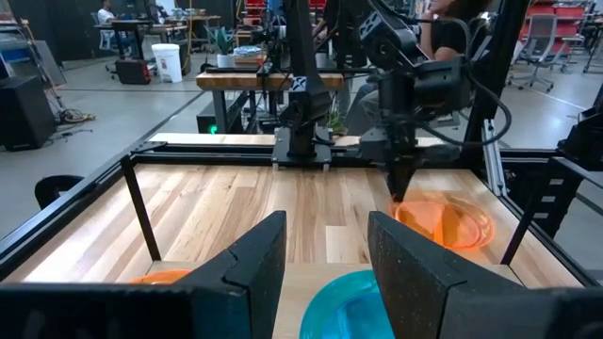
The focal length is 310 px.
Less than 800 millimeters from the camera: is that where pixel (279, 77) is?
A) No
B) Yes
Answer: A)
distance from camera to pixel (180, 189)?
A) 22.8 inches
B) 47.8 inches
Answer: A)
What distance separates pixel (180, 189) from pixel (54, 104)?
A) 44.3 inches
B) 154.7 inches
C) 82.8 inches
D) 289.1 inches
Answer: B)
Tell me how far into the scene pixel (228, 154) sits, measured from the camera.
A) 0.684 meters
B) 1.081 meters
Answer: A)
